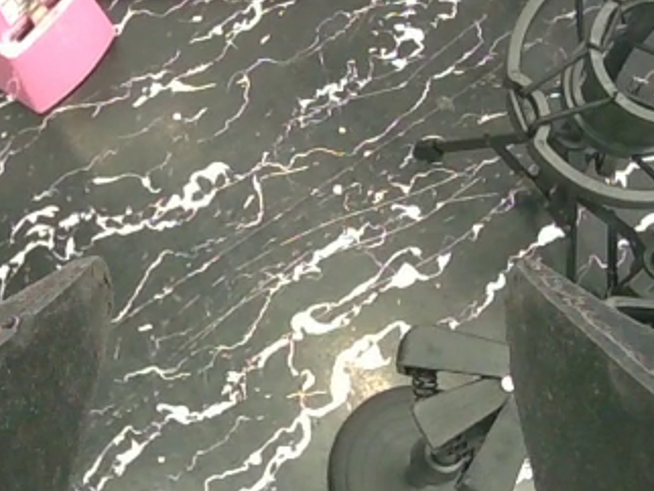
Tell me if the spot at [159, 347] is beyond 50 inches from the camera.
No.
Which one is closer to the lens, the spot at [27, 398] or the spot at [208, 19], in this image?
The spot at [27, 398].
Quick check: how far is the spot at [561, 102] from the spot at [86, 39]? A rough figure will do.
17 inches.
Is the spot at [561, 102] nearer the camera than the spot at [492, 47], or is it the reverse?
The spot at [561, 102].
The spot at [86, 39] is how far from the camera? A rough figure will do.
23 inches.
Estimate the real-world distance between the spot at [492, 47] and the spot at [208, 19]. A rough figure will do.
9 inches.
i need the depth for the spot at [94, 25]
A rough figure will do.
23 inches.
